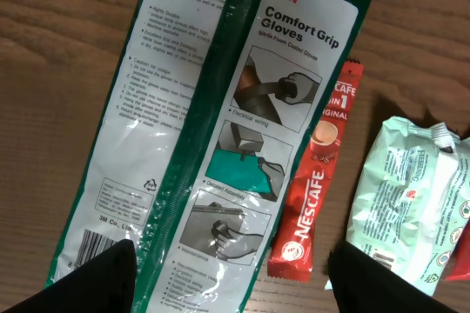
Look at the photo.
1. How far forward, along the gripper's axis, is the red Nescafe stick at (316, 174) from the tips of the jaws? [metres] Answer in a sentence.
The red Nescafe stick at (316, 174) lies ahead of the gripper tips, along the gripper axis, by 0.096 metres.
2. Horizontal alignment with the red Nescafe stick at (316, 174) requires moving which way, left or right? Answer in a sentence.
Relative to the end effector, the red Nescafe stick at (316, 174) falls on the right.
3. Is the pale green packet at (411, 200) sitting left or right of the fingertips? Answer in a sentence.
The lateral correction needed for the pale green packet at (411, 200) is to the right.
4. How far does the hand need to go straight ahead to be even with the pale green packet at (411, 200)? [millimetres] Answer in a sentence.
Moving straight along its axis, the tool tip reaches the level of the pale green packet at (411, 200) after 85 millimetres.
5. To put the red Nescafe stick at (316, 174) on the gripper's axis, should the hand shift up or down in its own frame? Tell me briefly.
You'd move down.
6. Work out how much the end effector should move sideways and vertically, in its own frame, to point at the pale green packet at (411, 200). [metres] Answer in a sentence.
The gripper should go 0.120 metres to the right and 0.037 metres down.
